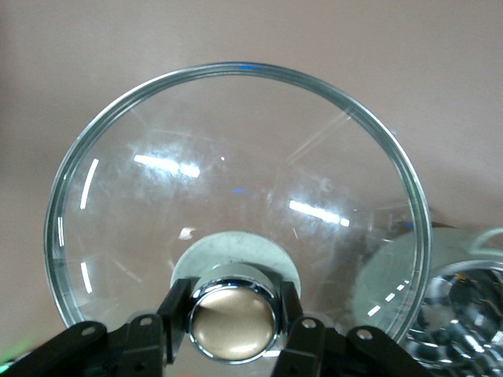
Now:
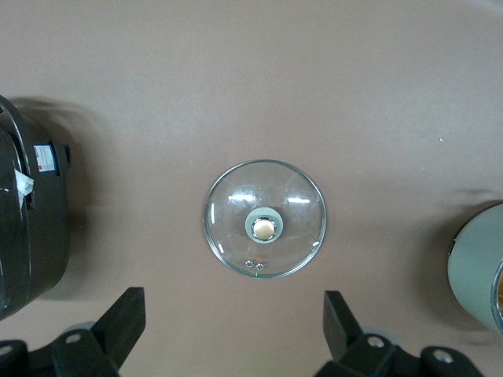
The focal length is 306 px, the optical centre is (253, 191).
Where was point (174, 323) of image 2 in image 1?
[37, 260]
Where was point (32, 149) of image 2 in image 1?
out of view
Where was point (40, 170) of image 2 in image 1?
out of view
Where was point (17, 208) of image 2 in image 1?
out of view
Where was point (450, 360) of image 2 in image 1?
on the gripper
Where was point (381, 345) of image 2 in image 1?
on the gripper
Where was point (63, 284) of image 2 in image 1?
out of view
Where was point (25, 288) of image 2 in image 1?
out of view
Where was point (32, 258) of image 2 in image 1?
out of view
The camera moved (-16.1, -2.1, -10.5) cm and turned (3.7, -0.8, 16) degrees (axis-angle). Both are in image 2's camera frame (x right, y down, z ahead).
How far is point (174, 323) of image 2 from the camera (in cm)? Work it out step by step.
Same point in image 1: (37, 260)
Lens distortion: small
Without the rotation = (37, 260) rotated by (-3.7, 0.8, -16) degrees = (69, 338)
Parallax in x = 69 − 174 = -105 px
Pixels from centre = 69 − 253 = -184 px
Depth = (focal length × move right − pixels from centre × move ahead) ÷ parallax = (306 × (-16.1) − (-184) × (-10.5)) ÷ (-105) = (-4926.6 − 1932) ÷ (-105) = -6858.6 ÷ (-105) = 65.3 cm
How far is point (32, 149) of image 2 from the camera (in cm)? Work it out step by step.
Same point in image 1: out of view, so can't triangulate
Depth by eye ≈ 47.4 cm
